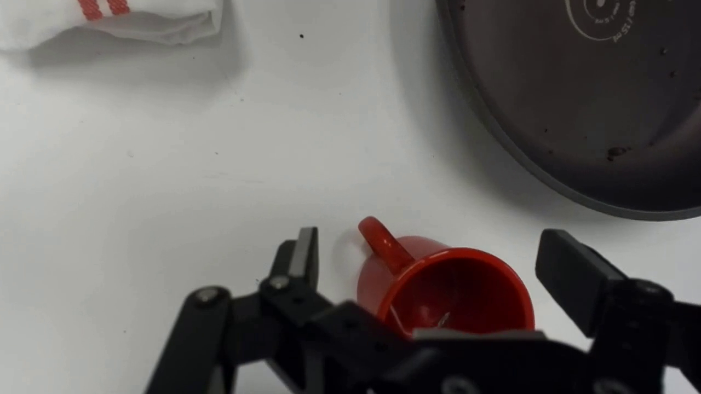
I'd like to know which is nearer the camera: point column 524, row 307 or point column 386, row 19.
point column 524, row 307
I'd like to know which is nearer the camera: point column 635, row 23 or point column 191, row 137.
point column 191, row 137
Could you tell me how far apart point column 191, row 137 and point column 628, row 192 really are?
304 mm
